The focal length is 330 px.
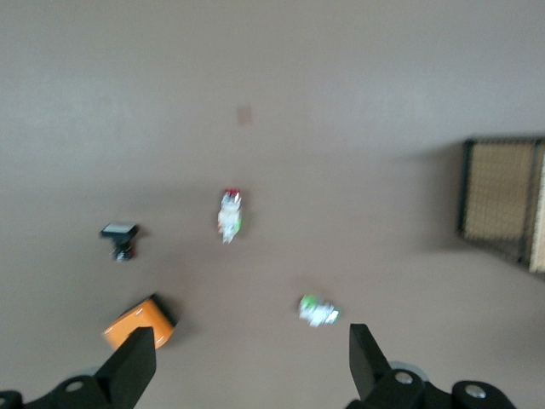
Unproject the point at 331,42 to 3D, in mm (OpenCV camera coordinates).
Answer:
(86, -252, 498)

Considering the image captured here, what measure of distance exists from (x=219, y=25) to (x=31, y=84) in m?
0.316

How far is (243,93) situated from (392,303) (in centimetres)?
43.6

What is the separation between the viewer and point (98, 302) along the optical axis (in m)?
0.595

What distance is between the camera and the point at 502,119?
51.1cm

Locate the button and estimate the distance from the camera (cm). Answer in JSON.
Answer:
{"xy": [230, 213], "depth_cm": 52.1}

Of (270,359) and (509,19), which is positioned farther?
(270,359)

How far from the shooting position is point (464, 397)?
0.308 ft

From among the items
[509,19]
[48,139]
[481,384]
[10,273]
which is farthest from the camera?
[10,273]

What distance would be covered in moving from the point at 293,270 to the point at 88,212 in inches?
14.43

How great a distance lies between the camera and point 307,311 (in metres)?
0.550

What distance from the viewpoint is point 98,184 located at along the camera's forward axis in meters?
0.552

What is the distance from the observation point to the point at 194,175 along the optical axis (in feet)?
1.787

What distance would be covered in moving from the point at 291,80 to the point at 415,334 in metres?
0.487

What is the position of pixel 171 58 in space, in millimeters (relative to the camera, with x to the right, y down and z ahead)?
(-161, -233, 509)

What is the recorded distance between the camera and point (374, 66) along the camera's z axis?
502 mm

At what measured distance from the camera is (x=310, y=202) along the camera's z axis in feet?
1.797

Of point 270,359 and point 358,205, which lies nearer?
point 358,205
